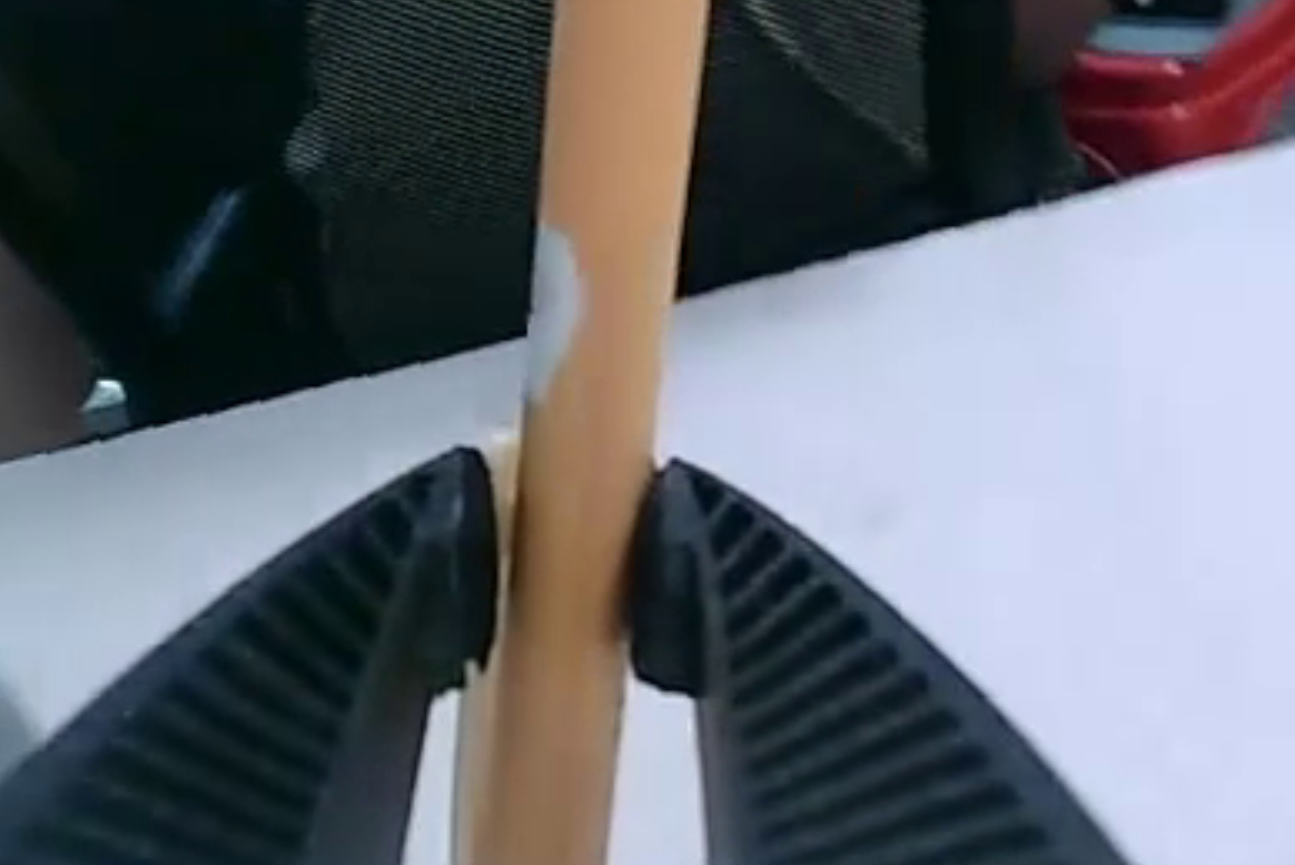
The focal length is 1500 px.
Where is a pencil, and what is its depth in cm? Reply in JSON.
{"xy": [599, 205], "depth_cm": 13.1}
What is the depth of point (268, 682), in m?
0.103
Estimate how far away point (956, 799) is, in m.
0.094
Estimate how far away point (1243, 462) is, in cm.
38.3
